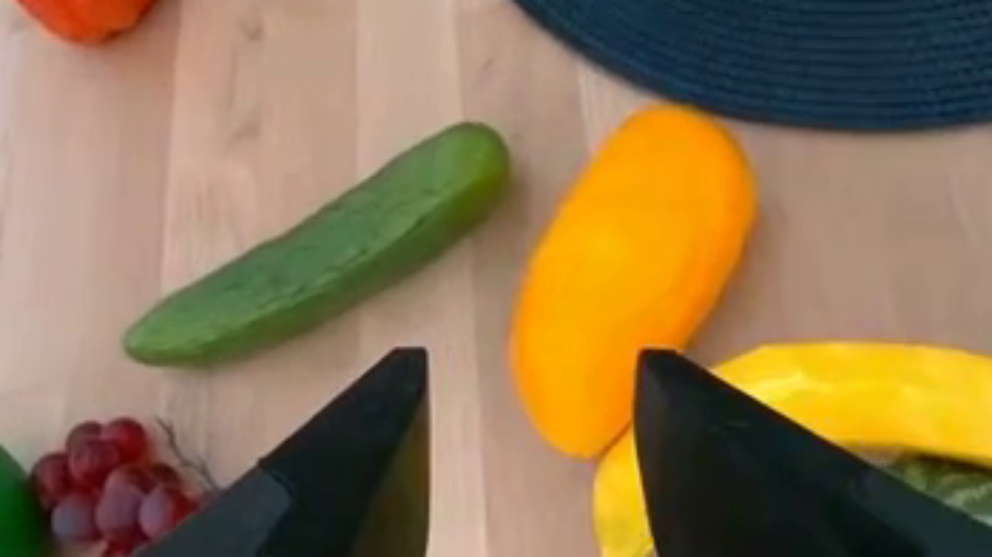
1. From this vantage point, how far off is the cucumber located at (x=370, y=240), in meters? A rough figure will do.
It's roughly 0.33 m from the lens.
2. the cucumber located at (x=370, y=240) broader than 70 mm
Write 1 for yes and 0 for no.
0
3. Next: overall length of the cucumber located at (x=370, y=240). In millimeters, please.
Roughly 154 mm at its longest.
